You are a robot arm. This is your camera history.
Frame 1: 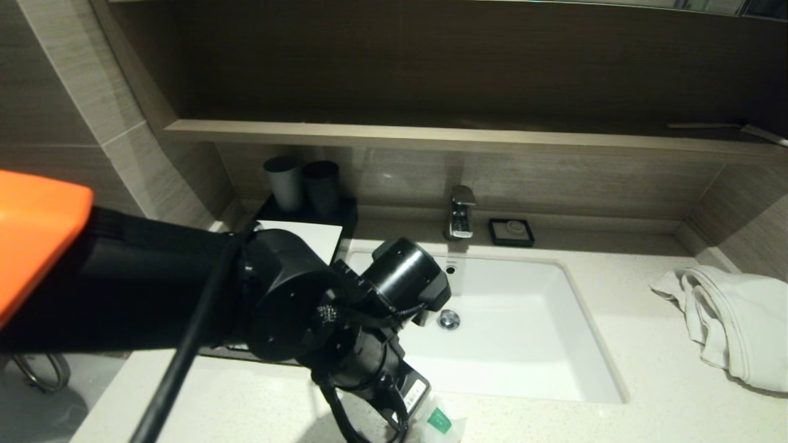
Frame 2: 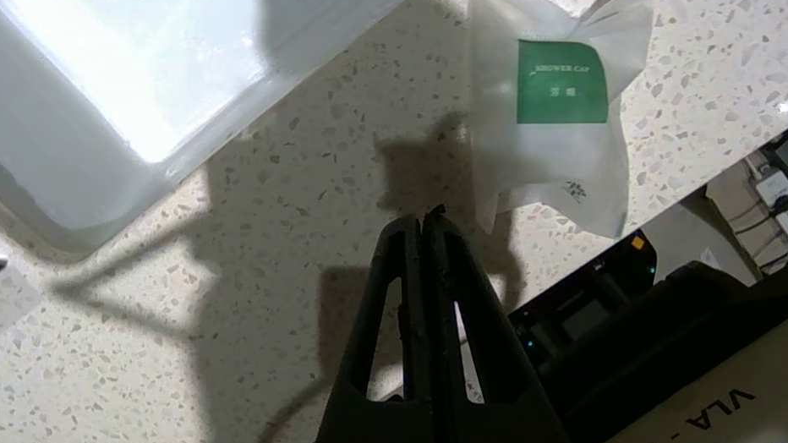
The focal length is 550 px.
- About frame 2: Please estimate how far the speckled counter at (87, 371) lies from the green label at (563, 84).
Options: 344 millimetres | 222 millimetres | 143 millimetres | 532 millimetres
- 222 millimetres
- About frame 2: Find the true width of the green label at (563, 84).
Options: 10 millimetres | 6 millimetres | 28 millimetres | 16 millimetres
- 28 millimetres
